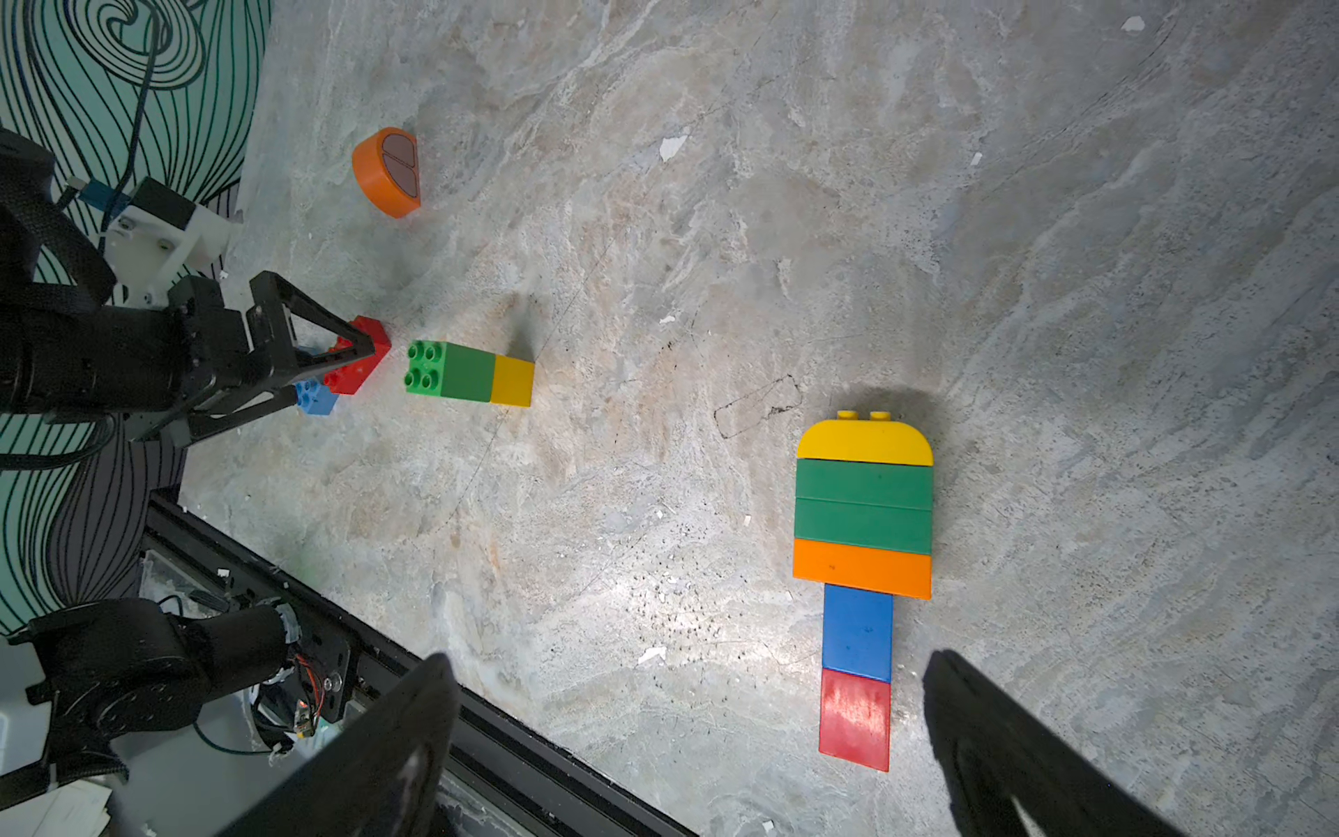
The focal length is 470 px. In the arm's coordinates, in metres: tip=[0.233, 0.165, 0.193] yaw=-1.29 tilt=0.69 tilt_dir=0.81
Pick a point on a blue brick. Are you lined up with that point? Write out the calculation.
Blue brick: at (858, 612)
Spot straight below the gripper: (802, 556)
Error right in the image: about 0.027 m
Error up in the image: about -0.023 m
Image right, in the arm's axes = (cos(yaw), sin(yaw)) = (cos(-1.29), sin(-1.29)) = (0.277, -0.961)
Image up, in the arm's axes = (-sin(yaw), cos(yaw)) = (0.961, 0.277)
Move = error right * image right + error up * image up = 0.027 * (0.277, -0.961) + (-0.023) * (0.961, 0.277) = (-0.015, -0.032) m
Goal = tip + move = (0.233, 0.165) + (-0.015, -0.032) = (0.218, 0.133) m
Distance to move = sqrt((-0.015)^2 + (-0.032)^2) = 0.035 m
Lined up (within 0.02 m)? 0.035 >= 0.02, so no
